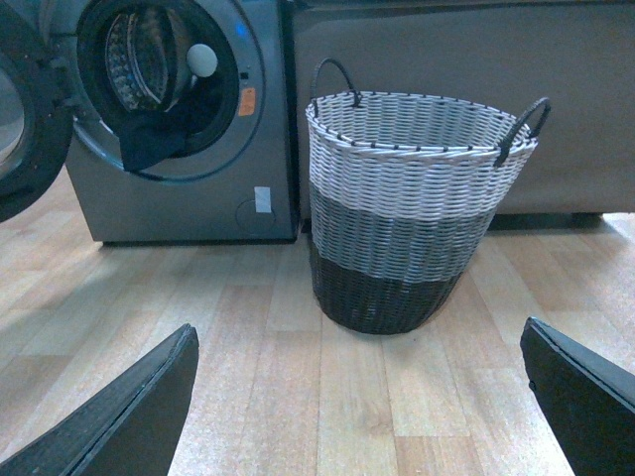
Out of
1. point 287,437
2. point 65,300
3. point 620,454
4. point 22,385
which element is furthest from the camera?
point 65,300

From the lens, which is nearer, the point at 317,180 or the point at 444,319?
the point at 317,180

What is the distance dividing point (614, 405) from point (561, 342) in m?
0.018

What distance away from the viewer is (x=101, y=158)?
101.9 centimetres

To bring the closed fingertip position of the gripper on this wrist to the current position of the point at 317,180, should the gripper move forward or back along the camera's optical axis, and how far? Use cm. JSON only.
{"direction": "forward", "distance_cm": 64.0}

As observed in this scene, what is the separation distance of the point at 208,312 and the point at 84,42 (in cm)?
65.5

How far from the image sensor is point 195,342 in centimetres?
10.2

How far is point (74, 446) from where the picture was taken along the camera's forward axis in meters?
0.062

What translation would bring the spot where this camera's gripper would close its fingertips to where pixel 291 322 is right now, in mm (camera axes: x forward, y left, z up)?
(766, 66, -153)

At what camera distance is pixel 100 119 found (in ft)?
3.113

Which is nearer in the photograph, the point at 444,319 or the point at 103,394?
the point at 103,394

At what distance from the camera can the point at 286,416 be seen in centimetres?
66.5

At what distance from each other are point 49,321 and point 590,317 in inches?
47.54

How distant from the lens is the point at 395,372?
74.7 centimetres

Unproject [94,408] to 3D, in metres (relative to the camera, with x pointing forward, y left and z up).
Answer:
(0.071, 0.040, -0.030)

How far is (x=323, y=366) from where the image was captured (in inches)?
29.96

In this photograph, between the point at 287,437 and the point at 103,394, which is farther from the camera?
the point at 287,437

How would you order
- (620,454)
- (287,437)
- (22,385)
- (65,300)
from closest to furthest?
1. (620,454)
2. (287,437)
3. (22,385)
4. (65,300)

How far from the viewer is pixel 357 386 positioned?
72.0 centimetres

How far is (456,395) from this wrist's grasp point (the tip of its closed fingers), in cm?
68.8

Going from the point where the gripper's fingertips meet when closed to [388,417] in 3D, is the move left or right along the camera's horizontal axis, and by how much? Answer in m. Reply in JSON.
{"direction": "right", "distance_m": 0.110}

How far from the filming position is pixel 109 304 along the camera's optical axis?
93.3 centimetres

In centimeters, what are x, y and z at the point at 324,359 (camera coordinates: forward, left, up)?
(77.9, -1.4, -23.0)

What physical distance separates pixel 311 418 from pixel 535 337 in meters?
0.633

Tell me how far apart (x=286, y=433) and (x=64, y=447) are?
639mm

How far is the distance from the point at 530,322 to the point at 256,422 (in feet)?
2.086

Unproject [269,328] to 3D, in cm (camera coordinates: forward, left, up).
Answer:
(85.0, 10.4, -18.5)
